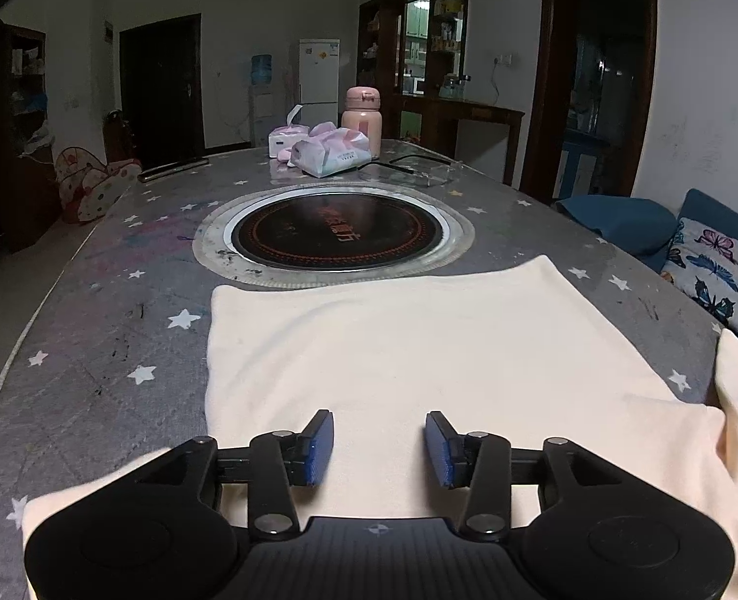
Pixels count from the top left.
- estimated depth of the surface at column 305, row 118: 387.4 cm
- closer one (the surface at column 345, row 57, the cream shirt at pixel column 427, row 359): the cream shirt at pixel column 427, row 359
- estimated depth of the round cooktop at pixel column 336, row 231: 38.6 cm
- camera-to-surface at column 237, row 467 distance: 8.9 cm
- the surface at column 181, row 390 distance to camera: 18.8 cm
- camera range to the surface at column 276, row 75: 379.4 cm
